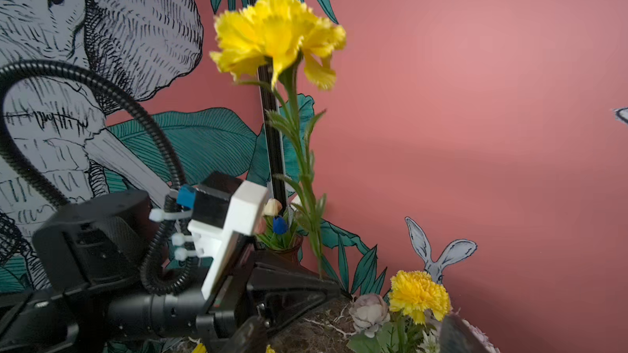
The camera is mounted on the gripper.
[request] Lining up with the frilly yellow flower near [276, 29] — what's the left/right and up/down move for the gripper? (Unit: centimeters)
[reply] The move is 4.2 cm left and 9.1 cm up.
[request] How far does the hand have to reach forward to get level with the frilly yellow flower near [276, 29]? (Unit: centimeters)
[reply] 9.9 cm forward.
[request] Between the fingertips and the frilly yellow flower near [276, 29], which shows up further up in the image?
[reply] In the image, the frilly yellow flower near [276, 29] appears further up.
